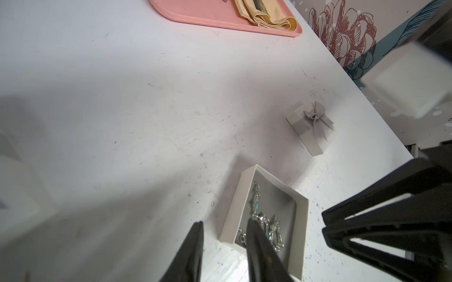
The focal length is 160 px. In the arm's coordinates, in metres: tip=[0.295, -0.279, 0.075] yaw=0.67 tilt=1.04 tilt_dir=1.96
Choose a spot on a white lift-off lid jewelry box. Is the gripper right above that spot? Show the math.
White lift-off lid jewelry box: pixel (228, 236)
Spot straight below the gripper: (196, 229)
Offset right in the picture ≈ 0.028 m
Offset up in the picture ≈ -0.005 m
Picture right, in the arm's axes = (cos(yaw), sin(yaw)) = (cos(0.67), sin(0.67)) = (0.784, 0.621)
Picture up, in the arm's axes = (-sin(yaw), cos(yaw)) = (-0.621, 0.784)
Move = offset right × picture right + offset up × picture up = 0.028 × (0.784, 0.621) + (-0.005) × (-0.621, 0.784) = (0.025, 0.013) m
Target = tip + move = (0.295, -0.279) + (0.025, 0.013) = (0.320, -0.266) m
Length of the move = √(0.025² + 0.013²) = 0.028 m
Lined up (within 0.02 m)? 0.028 ≥ 0.02, so no
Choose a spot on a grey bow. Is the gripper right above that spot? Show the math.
Grey bow: pixel (316, 115)
Spot straight below the gripper: (196, 229)
Offset right in the picture ≈ 0.177 m
Offset up in the picture ≈ 0.152 m
Picture right, in the arm's axes = (cos(yaw), sin(yaw)) = (cos(0.67), sin(0.67)) = (0.784, 0.621)
Picture up, in the arm's axes = (-sin(yaw), cos(yaw)) = (-0.621, 0.784)
Move = offset right × picture right + offset up × picture up = 0.177 × (0.784, 0.621) + 0.152 × (-0.621, 0.784) = (0.044, 0.229) m
Target = tip + move = (0.295, -0.279) + (0.044, 0.229) = (0.339, -0.050) m
Length of the move = √(0.044² + 0.229²) = 0.233 m
Lined up (within 0.02 m)? 0.233 ≥ 0.02, so no
